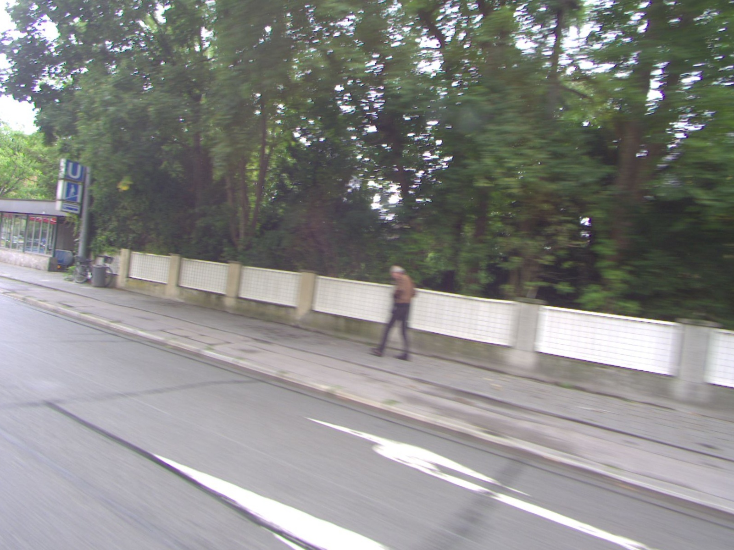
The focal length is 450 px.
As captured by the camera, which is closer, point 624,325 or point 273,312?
point 624,325

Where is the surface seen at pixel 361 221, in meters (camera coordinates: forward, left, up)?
(11.19, 0.16, 1.28)

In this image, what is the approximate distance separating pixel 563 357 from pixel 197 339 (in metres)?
7.27

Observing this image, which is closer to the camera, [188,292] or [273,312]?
[273,312]

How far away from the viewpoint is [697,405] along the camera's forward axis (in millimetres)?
7755

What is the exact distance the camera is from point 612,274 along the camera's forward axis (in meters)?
8.75

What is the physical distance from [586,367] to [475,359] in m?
2.09

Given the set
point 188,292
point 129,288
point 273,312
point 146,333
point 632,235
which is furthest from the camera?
point 129,288

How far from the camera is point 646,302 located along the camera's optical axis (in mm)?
8751

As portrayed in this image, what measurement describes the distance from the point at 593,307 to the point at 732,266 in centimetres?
222

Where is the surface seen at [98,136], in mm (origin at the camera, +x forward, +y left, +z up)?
(10402, 6223, 3092)

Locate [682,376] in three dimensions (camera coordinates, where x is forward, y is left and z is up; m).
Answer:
(7.89, -5.42, -1.69)

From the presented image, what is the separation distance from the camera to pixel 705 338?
25.6 ft

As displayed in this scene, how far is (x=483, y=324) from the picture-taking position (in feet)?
32.3

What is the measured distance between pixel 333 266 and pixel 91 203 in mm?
10976

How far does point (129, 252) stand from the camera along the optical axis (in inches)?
638

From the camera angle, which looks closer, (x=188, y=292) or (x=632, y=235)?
(x=632, y=235)

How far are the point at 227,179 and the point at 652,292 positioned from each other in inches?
454

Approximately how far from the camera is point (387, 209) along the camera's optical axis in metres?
10.5

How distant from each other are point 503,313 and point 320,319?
461cm

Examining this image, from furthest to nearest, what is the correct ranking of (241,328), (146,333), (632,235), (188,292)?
(188,292), (241,328), (146,333), (632,235)

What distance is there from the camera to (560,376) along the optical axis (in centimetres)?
882

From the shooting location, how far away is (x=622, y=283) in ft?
30.6
